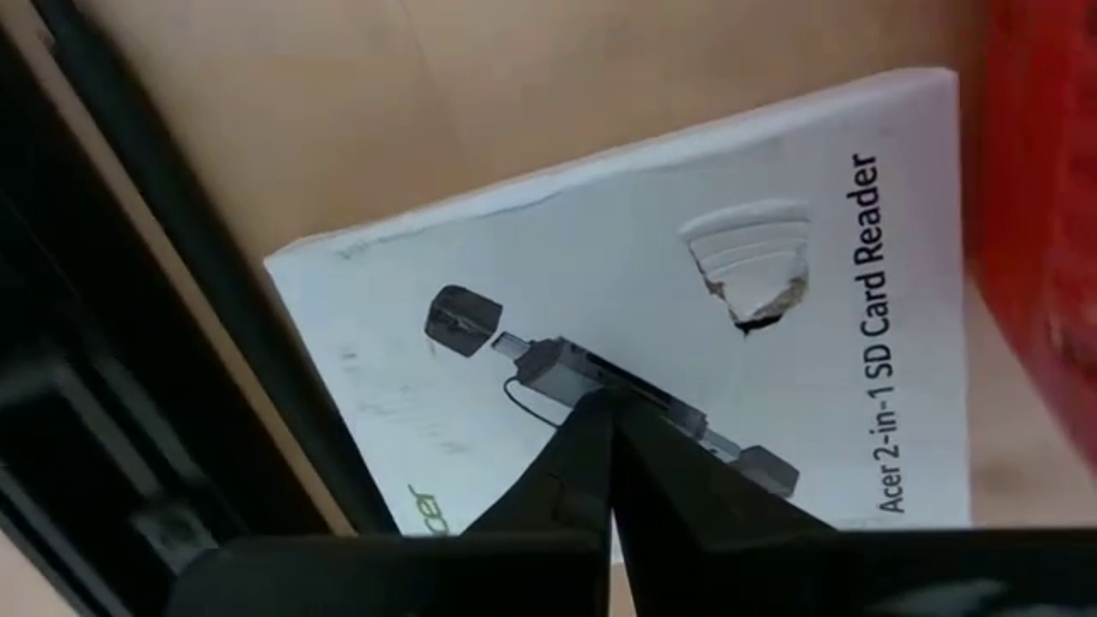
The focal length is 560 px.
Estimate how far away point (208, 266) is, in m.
0.11
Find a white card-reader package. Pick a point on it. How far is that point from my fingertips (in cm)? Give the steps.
Where the fingertips would meet: at (604, 410), depth: about 11.0 cm
White card-reader package: at (686, 309), depth: about 10.1 cm
Forward = object depth - fingertip depth = 10.1 - 11.0 = -0.9 cm
Right of the fingertips: about 1.4 cm
Down from the fingertips: about -2.0 cm
Total distance = sqrt(forward^2 + right^2 + down^2) = sqrt((-0.9)^2 + 1.4^2 + (-2.0)^2) = 2.6 cm
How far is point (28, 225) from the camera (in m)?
0.10
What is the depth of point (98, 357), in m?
0.11
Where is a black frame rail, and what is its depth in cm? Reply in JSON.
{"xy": [155, 293], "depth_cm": 11.7}
